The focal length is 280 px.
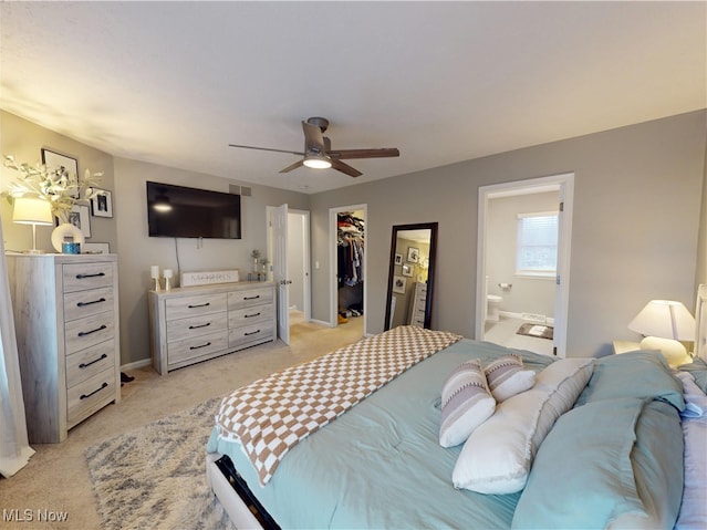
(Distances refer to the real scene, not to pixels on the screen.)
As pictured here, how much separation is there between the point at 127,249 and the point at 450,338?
11.8 ft

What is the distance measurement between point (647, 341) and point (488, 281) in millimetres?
3764

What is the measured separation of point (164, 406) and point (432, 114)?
3.28 meters

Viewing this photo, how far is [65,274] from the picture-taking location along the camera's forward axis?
2.00 metres

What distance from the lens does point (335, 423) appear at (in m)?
1.22

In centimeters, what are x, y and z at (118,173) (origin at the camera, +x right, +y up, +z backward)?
(-262, 103, -310)

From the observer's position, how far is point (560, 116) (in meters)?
2.19

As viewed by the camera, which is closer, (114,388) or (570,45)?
(570,45)

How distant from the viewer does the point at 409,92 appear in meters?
1.83

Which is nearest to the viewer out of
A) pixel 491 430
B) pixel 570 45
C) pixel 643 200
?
pixel 491 430

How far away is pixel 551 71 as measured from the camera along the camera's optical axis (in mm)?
1623

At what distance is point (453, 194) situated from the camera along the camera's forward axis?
3.42 m

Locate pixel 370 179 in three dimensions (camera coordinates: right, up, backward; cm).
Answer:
(24, 126, -411)

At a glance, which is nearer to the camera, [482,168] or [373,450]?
[373,450]

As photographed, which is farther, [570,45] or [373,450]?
[570,45]

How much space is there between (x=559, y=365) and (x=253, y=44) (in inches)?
87.3

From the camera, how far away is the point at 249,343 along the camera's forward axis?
3800 mm

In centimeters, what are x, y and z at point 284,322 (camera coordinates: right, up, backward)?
(-99, -83, -403)

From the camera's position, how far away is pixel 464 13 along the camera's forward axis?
48.2 inches

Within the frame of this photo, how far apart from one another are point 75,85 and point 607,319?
443 centimetres

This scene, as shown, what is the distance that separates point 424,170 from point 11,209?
392 centimetres

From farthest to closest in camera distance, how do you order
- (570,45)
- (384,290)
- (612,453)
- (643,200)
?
(384,290) > (643,200) > (570,45) > (612,453)

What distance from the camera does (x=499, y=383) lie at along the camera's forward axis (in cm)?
126
